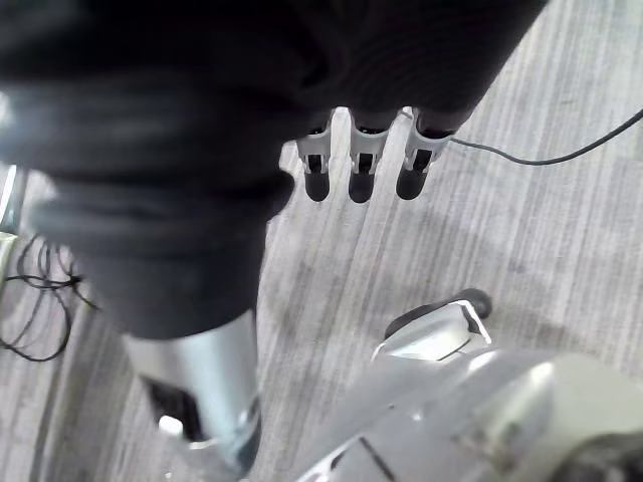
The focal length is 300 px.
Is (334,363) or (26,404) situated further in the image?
(26,404)

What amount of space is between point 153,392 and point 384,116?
123 mm

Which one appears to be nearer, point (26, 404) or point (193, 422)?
point (193, 422)

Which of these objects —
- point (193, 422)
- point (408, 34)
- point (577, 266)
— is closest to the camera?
point (408, 34)

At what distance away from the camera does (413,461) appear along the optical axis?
0.616 feet

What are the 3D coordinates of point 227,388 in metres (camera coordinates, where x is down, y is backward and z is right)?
(0.047, -0.105, -0.030)

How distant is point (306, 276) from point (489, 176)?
1.250 ft

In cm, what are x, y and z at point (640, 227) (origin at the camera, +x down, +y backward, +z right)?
(-4.2, -49.2, 54.1)

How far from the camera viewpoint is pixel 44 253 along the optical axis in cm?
75.7

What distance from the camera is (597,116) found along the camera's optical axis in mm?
504

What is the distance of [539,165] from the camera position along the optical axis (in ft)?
1.734

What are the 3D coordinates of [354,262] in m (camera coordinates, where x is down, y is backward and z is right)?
(0.018, -0.580, 0.078)

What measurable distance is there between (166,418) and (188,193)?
3.22 inches

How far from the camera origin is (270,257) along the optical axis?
618 millimetres

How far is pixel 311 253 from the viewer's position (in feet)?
1.968

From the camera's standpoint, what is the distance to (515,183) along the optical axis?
1.761ft

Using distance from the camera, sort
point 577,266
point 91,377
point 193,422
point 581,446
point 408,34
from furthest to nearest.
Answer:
point 91,377
point 577,266
point 581,446
point 193,422
point 408,34

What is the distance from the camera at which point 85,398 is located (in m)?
0.675

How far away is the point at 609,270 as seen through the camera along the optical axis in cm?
49.7

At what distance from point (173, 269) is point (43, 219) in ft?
0.091

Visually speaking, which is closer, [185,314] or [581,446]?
[185,314]

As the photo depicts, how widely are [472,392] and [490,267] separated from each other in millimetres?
390

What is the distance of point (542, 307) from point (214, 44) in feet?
2.054
